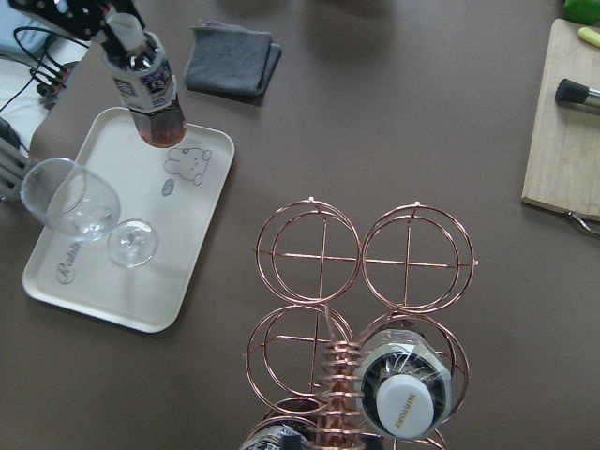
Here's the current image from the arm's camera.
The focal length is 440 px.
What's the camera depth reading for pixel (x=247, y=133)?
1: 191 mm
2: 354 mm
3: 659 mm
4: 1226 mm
3
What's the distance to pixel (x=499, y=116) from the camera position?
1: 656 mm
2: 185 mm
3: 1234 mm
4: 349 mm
1
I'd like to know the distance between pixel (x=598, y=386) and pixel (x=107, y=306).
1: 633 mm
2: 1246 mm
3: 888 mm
1
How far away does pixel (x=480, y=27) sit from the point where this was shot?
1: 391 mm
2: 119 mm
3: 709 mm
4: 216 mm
3
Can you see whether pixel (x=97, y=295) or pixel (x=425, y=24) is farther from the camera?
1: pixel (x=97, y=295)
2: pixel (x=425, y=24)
2
